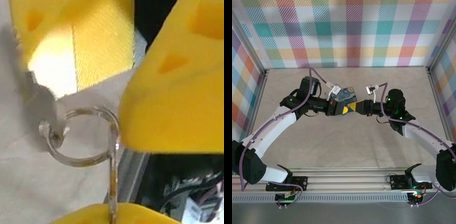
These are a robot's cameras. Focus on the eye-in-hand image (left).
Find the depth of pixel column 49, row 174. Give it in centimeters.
42.4 centimeters.
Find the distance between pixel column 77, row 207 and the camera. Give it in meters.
0.435 meters.
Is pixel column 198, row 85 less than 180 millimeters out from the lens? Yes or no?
Yes.
